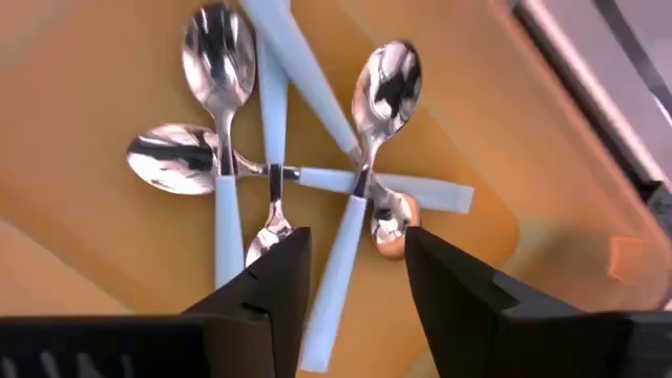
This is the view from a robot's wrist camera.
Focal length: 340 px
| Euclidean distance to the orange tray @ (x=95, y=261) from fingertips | 4.7 inches. |
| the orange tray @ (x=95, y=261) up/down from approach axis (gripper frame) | 1.0 inches down. |
